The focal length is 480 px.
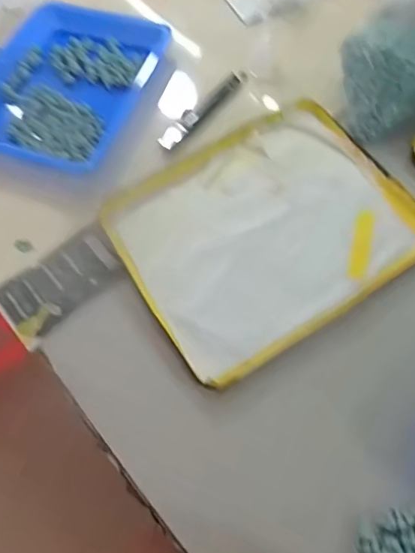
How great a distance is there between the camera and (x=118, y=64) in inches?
20.80

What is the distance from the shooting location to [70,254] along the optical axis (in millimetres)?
435

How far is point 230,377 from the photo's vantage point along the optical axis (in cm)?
36.2

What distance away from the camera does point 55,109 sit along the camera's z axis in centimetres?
50.0

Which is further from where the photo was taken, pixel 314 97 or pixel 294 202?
pixel 314 97

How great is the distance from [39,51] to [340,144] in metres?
0.355

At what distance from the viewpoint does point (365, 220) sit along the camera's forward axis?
42.3cm

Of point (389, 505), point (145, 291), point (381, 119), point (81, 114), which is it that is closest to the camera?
point (389, 505)

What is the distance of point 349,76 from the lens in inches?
17.69

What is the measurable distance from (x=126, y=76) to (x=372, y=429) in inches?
16.68

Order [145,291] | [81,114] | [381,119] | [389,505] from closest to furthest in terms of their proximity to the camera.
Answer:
[389,505]
[145,291]
[381,119]
[81,114]

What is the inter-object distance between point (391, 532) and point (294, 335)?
147mm

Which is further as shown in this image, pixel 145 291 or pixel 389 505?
pixel 145 291

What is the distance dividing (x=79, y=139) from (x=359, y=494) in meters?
0.397

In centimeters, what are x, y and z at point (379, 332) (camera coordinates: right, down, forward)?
(13.6, 4.4, 37.9)

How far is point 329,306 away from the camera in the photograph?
39.4 cm

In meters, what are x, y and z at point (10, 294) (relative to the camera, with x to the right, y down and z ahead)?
(-0.172, 0.015, 0.425)

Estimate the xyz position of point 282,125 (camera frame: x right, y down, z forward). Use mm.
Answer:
(73, -147, 462)

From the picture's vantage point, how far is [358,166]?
445 millimetres

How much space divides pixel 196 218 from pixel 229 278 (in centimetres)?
6.5

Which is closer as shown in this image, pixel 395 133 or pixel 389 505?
pixel 389 505

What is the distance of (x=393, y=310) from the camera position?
384 mm

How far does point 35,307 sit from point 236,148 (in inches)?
9.17
